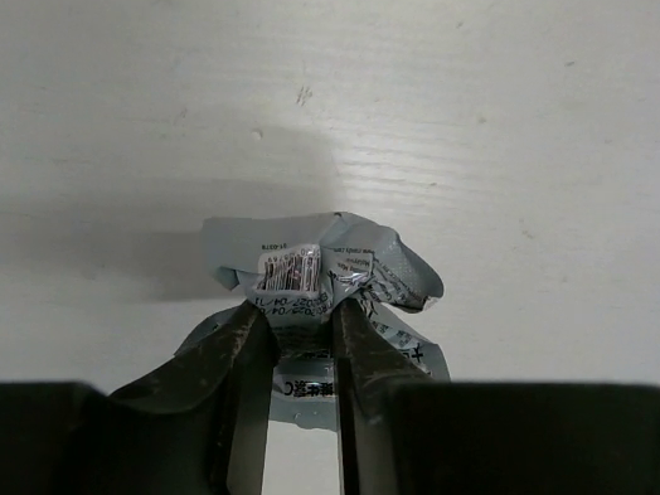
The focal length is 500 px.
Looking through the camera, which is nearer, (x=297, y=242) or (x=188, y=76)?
(x=297, y=242)

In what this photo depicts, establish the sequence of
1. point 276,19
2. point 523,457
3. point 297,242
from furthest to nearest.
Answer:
point 276,19
point 297,242
point 523,457

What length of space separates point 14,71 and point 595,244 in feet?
0.77

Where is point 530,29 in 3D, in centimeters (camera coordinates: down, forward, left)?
(-7.7, 17.5, -7.1)

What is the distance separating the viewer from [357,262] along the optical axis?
133mm

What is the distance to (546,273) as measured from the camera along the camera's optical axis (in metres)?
0.22

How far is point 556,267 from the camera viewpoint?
22.4cm

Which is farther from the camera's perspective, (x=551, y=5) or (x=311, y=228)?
(x=551, y=5)

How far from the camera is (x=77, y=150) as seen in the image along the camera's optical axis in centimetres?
16.1

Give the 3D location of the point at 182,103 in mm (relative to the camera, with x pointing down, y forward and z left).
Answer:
(-47, 161, 49)

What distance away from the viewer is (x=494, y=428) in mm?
34

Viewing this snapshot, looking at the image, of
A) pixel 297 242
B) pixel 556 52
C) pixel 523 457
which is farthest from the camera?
pixel 556 52

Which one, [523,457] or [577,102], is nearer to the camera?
[523,457]

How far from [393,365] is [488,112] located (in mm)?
129

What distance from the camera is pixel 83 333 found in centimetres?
18.8

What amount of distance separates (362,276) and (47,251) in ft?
0.38

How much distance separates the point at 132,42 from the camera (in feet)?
0.49

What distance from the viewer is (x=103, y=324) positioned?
189 mm

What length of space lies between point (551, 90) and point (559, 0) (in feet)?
0.10

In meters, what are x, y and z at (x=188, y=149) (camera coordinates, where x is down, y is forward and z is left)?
(-0.034, 0.168, 0.048)

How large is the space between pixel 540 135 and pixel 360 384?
15.3 cm

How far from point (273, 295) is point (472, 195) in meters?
0.11

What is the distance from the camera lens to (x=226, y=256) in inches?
5.34
